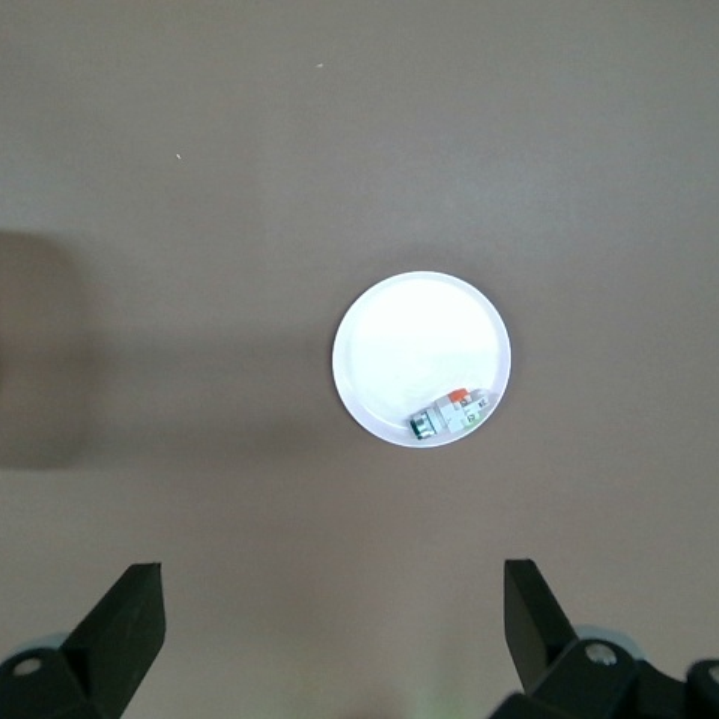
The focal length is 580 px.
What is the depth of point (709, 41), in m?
0.560
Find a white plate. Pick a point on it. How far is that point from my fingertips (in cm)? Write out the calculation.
Where the fingertips would meet: pixel (333, 573), depth: about 16.4 cm
White plate: pixel (423, 336), depth: about 60.6 cm
Ahead = object depth - fingertip depth = 60.6 - 16.4 = 44.2 cm
Right of the fingertips: about 6.4 cm
Down from the fingertips: about -8.6 cm
Total distance = sqrt(ahead^2 + right^2 + down^2) = sqrt(44.2^2 + 6.4^2 + (-8.6)^2) = 45.5 cm
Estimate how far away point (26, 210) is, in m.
0.591
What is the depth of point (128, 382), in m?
0.620
